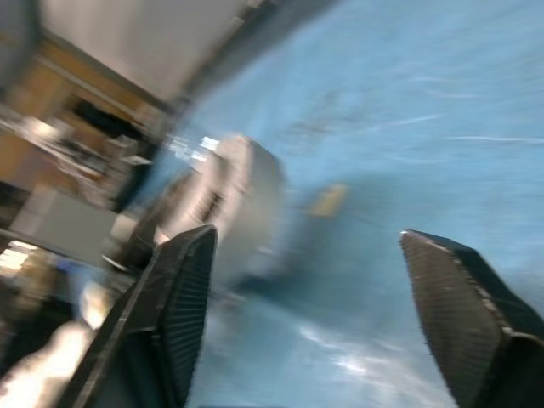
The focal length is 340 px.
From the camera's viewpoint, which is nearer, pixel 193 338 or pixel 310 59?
pixel 193 338

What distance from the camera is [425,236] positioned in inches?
3.63

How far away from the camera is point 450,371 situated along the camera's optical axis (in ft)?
0.249

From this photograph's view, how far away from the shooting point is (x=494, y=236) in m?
0.138

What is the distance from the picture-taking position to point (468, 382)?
0.069 m

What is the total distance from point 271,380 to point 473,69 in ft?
0.695

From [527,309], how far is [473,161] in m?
0.119

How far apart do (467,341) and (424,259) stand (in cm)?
2.4

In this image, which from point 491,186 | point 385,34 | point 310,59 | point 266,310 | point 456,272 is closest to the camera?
point 456,272

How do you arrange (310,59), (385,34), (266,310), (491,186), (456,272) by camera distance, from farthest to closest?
1. (310,59)
2. (385,34)
3. (266,310)
4. (491,186)
5. (456,272)

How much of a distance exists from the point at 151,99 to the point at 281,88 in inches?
32.50

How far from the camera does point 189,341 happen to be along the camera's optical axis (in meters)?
0.076

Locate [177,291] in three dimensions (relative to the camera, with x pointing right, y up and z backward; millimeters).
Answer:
(-19, -18, -71)

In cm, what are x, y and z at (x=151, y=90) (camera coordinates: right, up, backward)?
(-37.0, 36.4, -106.5)

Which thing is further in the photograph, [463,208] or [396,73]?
[396,73]

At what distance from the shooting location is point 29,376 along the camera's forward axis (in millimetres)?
233

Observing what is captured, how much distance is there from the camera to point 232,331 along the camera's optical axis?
0.249 meters

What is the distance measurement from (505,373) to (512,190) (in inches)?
4.17

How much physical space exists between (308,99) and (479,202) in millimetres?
220

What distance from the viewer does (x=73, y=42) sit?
0.968m

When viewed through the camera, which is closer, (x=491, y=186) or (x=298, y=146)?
(x=491, y=186)

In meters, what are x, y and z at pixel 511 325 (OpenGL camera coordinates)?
(0.044, -0.022, -0.060)

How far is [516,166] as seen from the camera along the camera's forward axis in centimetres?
14.5
